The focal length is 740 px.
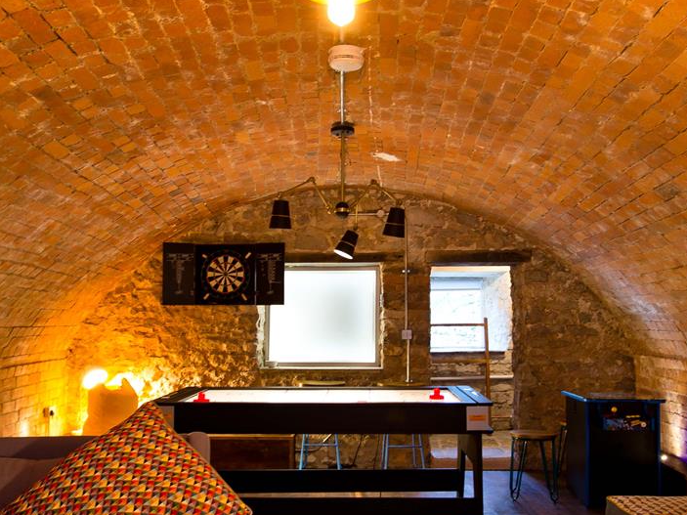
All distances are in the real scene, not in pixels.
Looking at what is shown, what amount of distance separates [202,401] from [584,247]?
12.7 ft

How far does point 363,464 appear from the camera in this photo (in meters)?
8.22

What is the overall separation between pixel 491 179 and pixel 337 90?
84.9 inches

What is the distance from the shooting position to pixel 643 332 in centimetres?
759

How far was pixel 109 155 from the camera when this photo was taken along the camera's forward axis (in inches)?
208

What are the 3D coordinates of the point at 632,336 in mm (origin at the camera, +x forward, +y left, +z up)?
(8039, -3216, -883)

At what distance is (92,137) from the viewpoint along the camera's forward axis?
4.84 metres

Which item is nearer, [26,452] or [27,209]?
[26,452]

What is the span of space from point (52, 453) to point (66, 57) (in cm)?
189

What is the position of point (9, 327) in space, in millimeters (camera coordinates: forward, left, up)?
(6793, 2970, -640)

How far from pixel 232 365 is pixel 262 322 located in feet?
1.93

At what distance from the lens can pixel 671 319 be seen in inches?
258

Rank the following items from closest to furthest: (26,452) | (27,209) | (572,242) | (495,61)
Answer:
1. (26,452)
2. (495,61)
3. (27,209)
4. (572,242)

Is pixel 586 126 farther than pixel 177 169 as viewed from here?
No

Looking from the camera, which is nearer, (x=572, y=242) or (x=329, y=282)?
(x=572, y=242)

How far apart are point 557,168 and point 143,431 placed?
366 cm

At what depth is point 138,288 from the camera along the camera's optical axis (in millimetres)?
8514

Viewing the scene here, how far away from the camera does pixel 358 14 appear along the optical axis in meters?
3.78

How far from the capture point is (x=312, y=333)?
858cm

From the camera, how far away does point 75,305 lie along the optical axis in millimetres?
7821

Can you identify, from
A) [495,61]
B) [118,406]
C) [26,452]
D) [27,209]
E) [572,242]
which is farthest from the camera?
[118,406]

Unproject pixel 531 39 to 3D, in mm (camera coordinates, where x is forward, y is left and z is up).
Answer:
(3740, -951, 1091)

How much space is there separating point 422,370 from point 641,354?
2440mm
